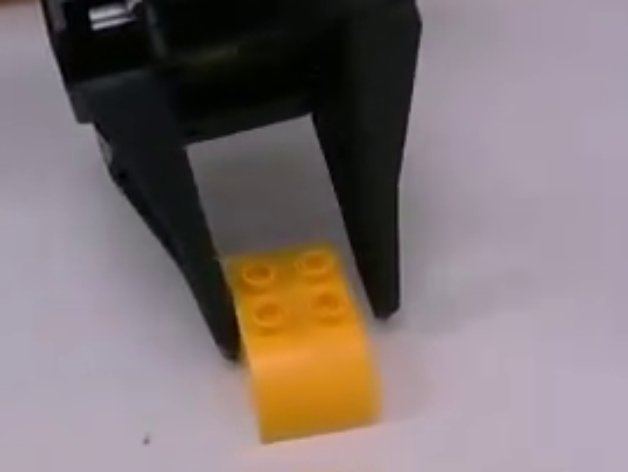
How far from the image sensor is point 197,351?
261 mm

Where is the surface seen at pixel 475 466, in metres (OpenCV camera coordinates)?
(0.040, 0.058, 0.234)

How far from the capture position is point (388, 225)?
0.256 meters

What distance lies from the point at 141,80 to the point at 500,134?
0.148m

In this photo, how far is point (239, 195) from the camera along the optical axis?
1.030ft

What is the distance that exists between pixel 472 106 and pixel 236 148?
0.086 m

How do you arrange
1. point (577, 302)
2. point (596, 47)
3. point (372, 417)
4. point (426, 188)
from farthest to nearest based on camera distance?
point (596, 47) → point (426, 188) → point (577, 302) → point (372, 417)

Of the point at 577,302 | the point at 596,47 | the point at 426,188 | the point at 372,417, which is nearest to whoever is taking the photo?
the point at 372,417

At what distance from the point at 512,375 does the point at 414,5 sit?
0.100 metres

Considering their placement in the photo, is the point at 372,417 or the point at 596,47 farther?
the point at 596,47

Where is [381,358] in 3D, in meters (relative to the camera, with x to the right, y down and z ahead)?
(0.018, 0.035, 0.260)

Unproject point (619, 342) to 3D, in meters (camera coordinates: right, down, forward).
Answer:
(0.083, 0.030, 0.265)

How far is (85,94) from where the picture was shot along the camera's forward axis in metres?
0.230

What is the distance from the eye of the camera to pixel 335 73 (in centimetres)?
25.6

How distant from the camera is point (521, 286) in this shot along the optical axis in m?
0.281

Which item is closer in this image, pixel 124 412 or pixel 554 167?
pixel 124 412

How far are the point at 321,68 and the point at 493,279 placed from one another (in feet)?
0.263

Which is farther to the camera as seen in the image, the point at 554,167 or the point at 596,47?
the point at 596,47

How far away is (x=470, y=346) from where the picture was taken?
0.264 m

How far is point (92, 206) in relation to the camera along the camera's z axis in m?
0.309

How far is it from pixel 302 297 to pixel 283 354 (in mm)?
21

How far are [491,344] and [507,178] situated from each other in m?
0.074

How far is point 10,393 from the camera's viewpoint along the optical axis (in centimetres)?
24.8
